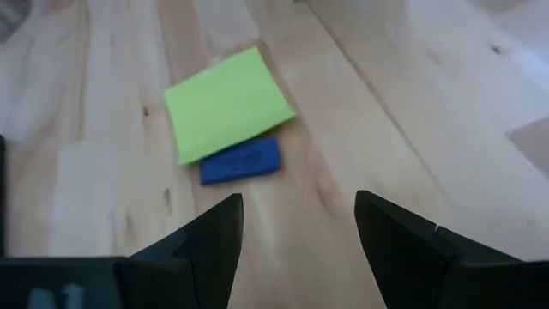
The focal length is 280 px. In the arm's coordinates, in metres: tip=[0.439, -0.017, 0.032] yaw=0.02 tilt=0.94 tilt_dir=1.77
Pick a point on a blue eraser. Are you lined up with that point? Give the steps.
Blue eraser: at (250, 160)
Spot straight below the gripper: (313, 232)
Error right in the picture ≈ -0.031 m
Error up in the picture ≈ 0.042 m
Picture right, in the arm's axes = (cos(yaw), sin(yaw)) = (cos(0.02), sin(0.02)) = (1.000, 0.020)
Picture up, in the arm's axes = (-sin(yaw), cos(yaw)) = (-0.020, 1.000)
Move = error right × picture right + error up × picture up = -0.031 × (1.000, 0.020) + 0.042 × (-0.020, 1.000) = (-0.032, 0.041) m
Goal = tip + move = (0.439, -0.017) + (-0.032, 0.041) = (0.407, 0.024) m
Length of the move = √((-0.032)² + 0.041²) = 0.052 m
Lined up (within 0.02 m)? 0.052 ≥ 0.02, so no
